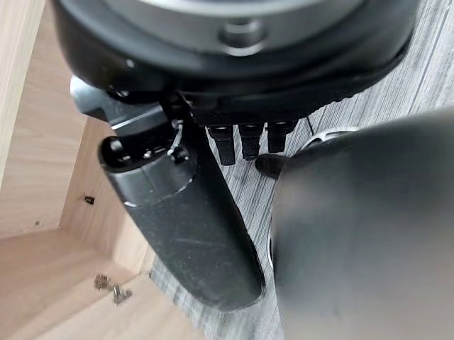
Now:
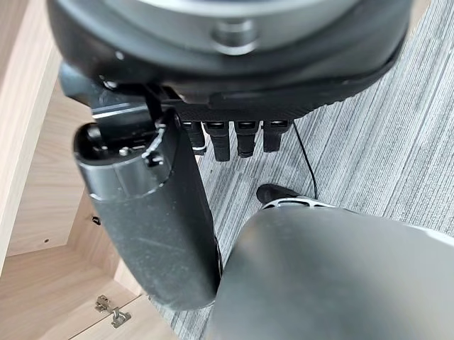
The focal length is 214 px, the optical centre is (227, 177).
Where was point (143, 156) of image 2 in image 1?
moved
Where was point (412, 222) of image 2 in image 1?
hidden
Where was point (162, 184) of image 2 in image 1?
moved
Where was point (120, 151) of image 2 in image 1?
moved
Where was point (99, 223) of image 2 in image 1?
[92, 203]
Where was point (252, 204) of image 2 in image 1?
[251, 175]
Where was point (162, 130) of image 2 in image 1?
moved
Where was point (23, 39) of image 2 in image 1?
out of view
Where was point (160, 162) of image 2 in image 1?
moved
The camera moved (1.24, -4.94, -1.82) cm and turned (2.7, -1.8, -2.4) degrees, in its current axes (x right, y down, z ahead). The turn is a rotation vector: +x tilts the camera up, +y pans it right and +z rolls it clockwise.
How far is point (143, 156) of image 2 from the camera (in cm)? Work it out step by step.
Same point in image 1: it moved, so can't triangulate
Estimated depth ~ 5.0 cm
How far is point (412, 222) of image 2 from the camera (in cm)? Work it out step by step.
Same point in image 1: hidden, so can't triangulate
Estimated depth ~ 48.5 cm
